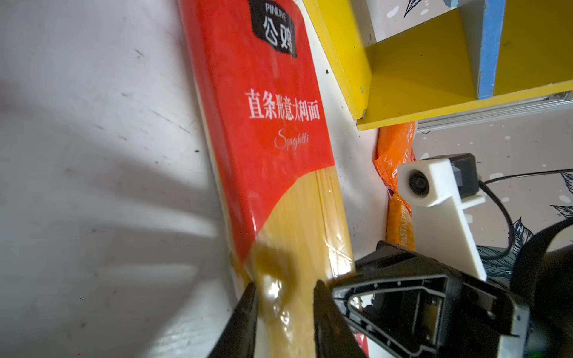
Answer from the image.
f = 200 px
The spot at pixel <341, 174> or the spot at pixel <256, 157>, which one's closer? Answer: The spot at pixel <256, 157> is the nearer one.
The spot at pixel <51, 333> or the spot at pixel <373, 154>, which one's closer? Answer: The spot at pixel <51, 333> is the nearer one.
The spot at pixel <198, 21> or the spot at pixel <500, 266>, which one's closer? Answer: The spot at pixel <198, 21> is the nearer one.
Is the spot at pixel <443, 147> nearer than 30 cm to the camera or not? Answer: no
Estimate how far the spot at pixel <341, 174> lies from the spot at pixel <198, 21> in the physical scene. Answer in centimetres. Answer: Best guess: 20.2 cm.
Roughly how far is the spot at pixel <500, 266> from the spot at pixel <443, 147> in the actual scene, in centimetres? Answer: It's about 38.4 cm.
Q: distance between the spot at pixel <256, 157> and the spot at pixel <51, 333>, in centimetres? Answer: About 8.4 cm.
